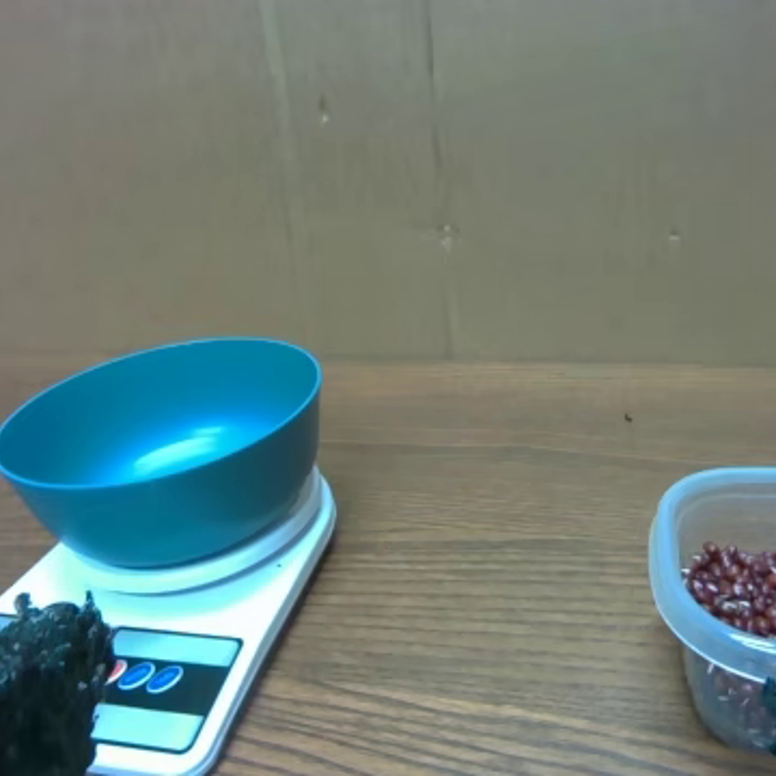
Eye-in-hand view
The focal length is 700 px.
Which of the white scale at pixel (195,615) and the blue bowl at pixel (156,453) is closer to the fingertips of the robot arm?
white scale

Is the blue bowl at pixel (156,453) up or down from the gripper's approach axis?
down

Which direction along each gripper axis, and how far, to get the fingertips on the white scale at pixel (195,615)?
left by 0.127 m, down by 0.169 m, forward by 0.187 m

